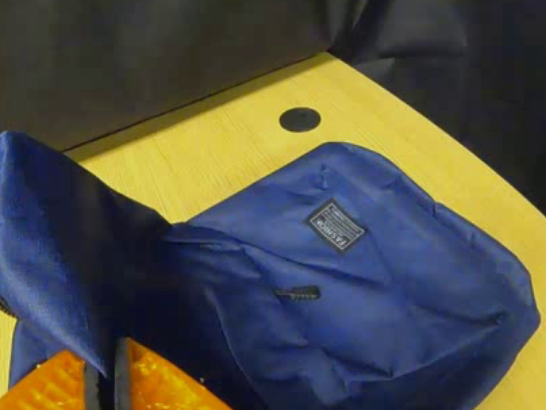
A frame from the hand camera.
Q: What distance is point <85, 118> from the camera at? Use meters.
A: Its depth is about 0.440 meters.
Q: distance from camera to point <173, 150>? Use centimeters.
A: Around 49.6 centimeters.
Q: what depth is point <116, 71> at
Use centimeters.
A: Point <116, 71> sits about 41.8 centimeters away.
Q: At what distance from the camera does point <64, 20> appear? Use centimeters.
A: Point <64, 20> sits about 34.2 centimeters away.
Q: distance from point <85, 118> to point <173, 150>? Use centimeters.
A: About 11.3 centimeters.
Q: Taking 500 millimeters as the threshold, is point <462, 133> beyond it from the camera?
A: Yes.
